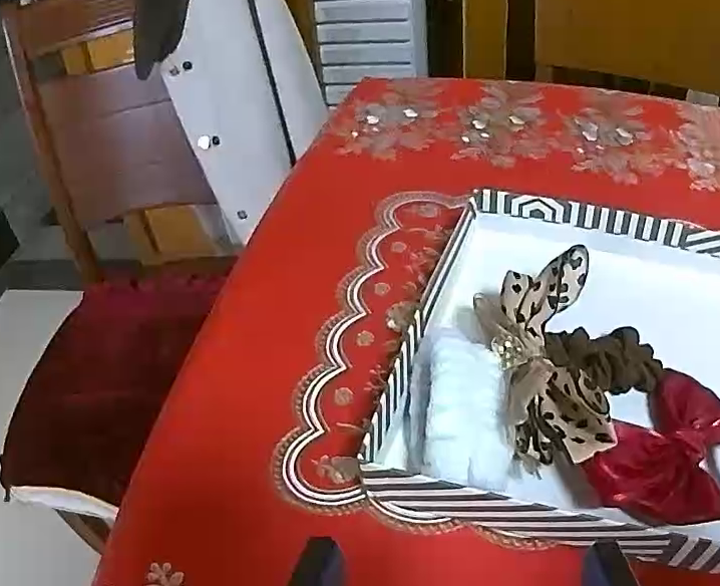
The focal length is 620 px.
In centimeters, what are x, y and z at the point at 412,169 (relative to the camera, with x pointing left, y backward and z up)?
(-4.2, -51.5, 10.5)

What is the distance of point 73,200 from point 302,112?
1.320 feet

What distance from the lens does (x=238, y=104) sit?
0.860 m

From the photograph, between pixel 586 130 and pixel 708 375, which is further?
pixel 586 130

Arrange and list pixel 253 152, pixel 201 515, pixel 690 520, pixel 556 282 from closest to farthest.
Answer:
pixel 690 520 → pixel 201 515 → pixel 556 282 → pixel 253 152

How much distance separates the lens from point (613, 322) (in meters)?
0.357

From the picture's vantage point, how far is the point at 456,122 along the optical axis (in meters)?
0.572

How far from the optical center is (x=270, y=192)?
0.918 m

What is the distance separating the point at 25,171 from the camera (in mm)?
2165

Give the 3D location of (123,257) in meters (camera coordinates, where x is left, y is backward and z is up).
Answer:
(0.658, -1.640, 0.119)

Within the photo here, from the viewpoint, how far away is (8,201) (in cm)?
206.1

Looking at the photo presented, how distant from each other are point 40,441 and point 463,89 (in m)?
0.700

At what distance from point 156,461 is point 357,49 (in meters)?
0.986

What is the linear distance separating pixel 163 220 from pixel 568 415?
1.260 m

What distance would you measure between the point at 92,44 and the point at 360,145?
83.7 cm

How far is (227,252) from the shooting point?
114.7 centimetres

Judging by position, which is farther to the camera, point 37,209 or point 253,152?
point 37,209

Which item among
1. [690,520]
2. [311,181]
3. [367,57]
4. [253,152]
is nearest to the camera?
[690,520]

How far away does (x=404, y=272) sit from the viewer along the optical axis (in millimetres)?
418

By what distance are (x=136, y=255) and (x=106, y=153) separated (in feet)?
2.384

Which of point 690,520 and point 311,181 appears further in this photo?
point 311,181

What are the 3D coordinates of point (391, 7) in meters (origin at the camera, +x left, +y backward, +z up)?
(-0.039, -1.063, 0.532)

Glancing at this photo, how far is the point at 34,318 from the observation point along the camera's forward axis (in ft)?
5.542
